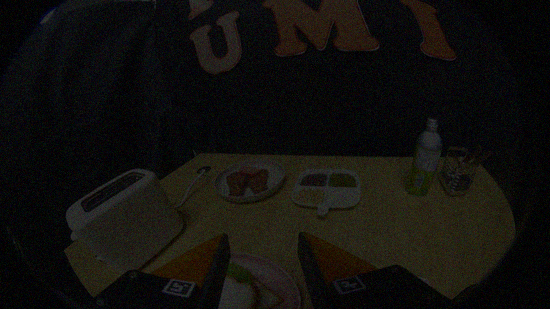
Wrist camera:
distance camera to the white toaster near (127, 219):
0.23 meters
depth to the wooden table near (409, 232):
0.27 meters
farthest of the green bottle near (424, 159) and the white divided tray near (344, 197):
The white divided tray
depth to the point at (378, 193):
0.40 meters
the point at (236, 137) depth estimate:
0.98 meters
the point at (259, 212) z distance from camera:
0.41 meters
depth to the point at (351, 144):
0.70 meters
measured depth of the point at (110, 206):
0.21 meters
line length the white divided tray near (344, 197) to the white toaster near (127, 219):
0.44 meters
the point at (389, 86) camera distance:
0.54 meters
